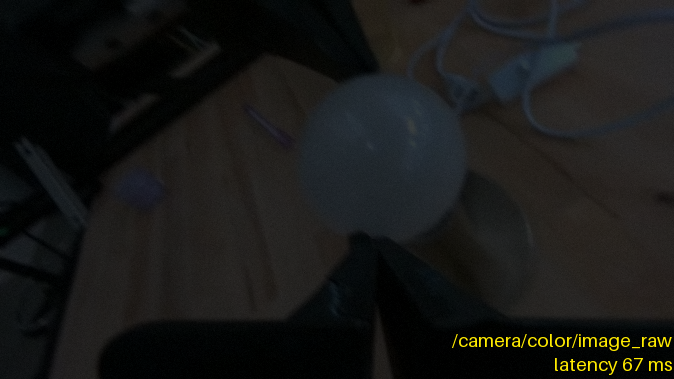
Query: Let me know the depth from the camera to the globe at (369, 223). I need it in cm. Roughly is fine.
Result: 11 cm
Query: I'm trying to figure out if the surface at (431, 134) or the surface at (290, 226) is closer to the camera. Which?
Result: the surface at (431, 134)
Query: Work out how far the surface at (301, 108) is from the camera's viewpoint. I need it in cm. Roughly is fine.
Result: 40 cm
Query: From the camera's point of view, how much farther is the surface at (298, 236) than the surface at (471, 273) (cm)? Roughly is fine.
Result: 10 cm
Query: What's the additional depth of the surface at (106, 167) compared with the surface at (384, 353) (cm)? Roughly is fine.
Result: 35 cm
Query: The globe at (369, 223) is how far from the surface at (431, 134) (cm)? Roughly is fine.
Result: 3 cm
